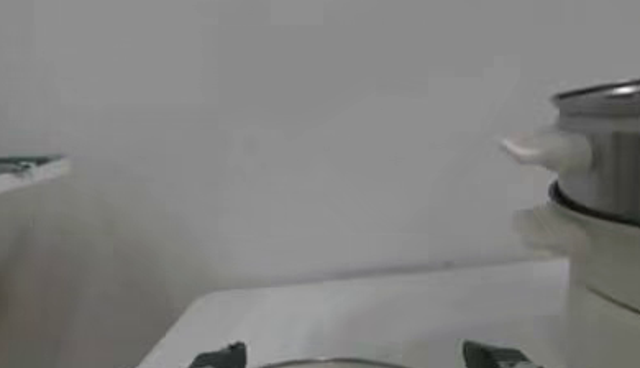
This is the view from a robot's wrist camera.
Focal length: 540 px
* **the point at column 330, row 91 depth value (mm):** 693
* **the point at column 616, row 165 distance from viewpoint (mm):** 320
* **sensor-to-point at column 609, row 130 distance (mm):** 320
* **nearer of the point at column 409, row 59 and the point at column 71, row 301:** point at column 409, row 59
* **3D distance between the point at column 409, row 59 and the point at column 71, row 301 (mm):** 592
